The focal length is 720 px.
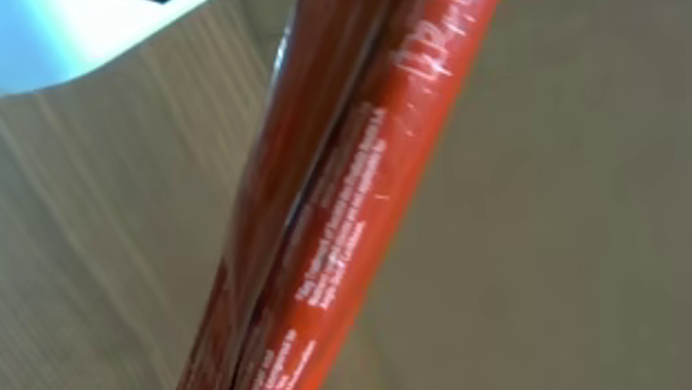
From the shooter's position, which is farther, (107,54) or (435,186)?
(435,186)

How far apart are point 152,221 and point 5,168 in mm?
77

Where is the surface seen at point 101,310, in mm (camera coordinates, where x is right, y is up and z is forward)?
(-108, -51, 304)

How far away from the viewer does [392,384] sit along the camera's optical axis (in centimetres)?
50.1

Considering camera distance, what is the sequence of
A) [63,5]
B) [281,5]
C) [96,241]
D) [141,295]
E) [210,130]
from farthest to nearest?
[281,5] > [210,130] > [141,295] > [96,241] > [63,5]

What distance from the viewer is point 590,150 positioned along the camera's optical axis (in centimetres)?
34.1

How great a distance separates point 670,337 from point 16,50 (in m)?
0.33

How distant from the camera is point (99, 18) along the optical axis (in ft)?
0.75

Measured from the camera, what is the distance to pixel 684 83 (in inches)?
12.08

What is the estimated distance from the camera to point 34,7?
220mm

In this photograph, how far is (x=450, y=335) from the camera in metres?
0.45

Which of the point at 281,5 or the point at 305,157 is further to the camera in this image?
the point at 281,5

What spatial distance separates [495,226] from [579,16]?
11.9cm

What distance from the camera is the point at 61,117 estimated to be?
286 mm

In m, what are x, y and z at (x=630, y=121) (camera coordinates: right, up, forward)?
(0.118, 0.031, 0.326)

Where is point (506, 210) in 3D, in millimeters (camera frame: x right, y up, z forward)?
(79, -8, 381)

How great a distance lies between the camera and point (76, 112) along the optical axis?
29.2 centimetres

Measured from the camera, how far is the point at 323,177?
86mm

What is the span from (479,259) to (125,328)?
0.20 m

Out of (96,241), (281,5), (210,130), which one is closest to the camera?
(96,241)

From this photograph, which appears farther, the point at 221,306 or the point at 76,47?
the point at 76,47

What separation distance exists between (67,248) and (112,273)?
0.085ft
